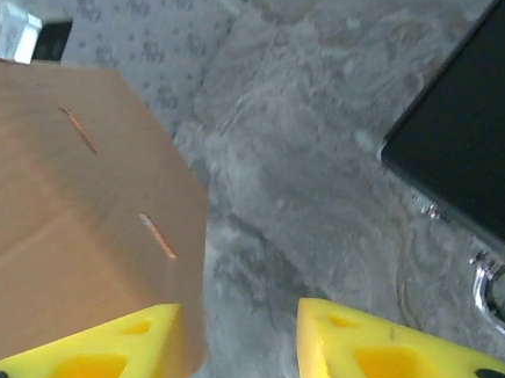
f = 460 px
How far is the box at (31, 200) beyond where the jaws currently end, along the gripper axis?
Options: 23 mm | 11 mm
23 mm
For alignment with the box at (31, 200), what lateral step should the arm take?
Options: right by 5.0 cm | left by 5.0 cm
left by 5.0 cm
